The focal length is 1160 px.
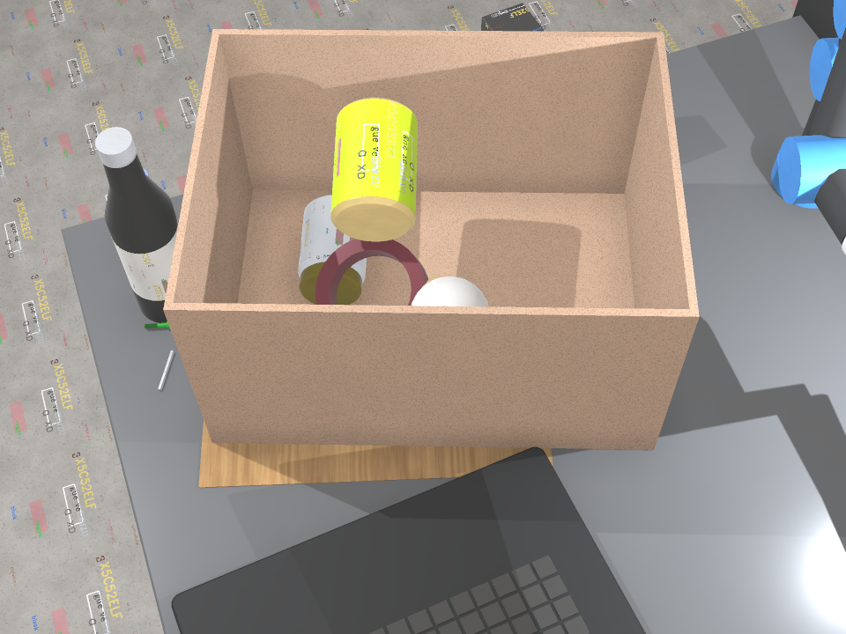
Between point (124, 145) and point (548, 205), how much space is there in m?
0.449

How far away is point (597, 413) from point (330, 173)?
38.8 cm

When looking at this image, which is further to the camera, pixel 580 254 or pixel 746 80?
pixel 746 80

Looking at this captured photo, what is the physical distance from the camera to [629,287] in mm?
1135

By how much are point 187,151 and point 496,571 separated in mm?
1508

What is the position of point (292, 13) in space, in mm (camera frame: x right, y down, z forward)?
(-281, -652, 2485)

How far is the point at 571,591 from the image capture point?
3.147 feet

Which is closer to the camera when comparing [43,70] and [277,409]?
[277,409]

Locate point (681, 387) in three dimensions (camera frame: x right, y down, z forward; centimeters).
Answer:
(24.1, 6.6, 107.8)

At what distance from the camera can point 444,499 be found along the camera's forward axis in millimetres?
1006

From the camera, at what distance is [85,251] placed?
46.22 inches

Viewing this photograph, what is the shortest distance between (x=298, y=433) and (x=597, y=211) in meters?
0.391

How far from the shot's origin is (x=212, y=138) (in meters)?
1.006

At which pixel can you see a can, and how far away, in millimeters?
(374, 170), 990 millimeters

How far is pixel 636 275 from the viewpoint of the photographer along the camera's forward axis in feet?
3.648

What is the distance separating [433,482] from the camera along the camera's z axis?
3.375 feet

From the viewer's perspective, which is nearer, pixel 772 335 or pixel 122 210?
pixel 122 210

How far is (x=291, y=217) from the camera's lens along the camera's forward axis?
1.189 m
